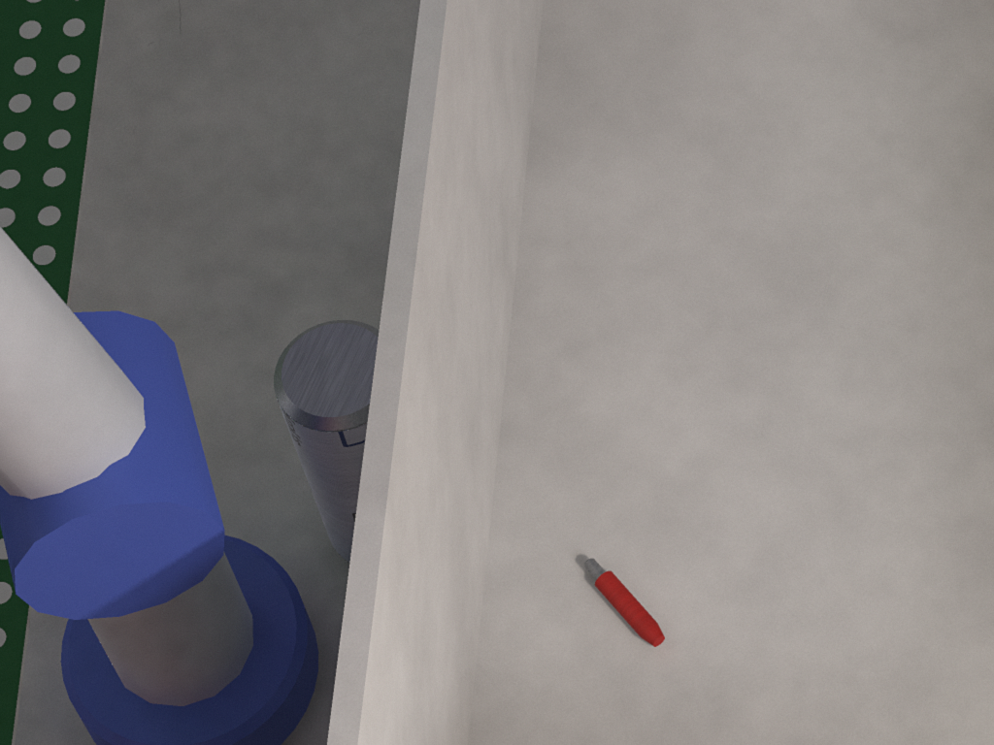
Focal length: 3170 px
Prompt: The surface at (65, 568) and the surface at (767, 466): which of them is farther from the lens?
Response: The surface at (767, 466)

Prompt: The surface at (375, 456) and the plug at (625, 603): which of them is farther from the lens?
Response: The plug at (625, 603)

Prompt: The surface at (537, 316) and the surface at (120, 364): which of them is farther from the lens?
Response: The surface at (537, 316)

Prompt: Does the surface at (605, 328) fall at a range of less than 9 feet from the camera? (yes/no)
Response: Yes

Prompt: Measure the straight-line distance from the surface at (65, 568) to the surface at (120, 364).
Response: About 0.3 feet

